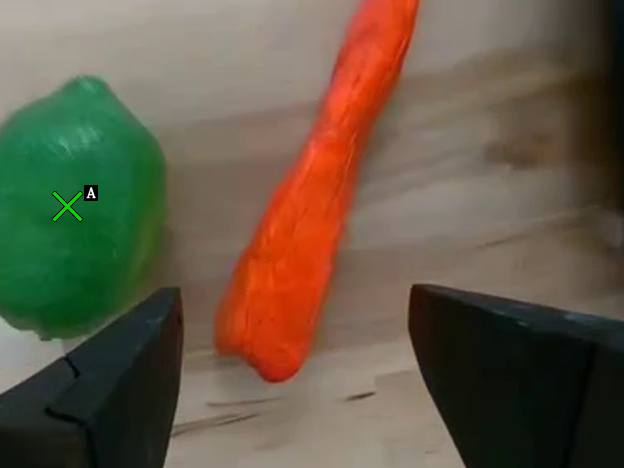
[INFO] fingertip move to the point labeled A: 5.5cm left; 1.1cm up; 2.7cm forward
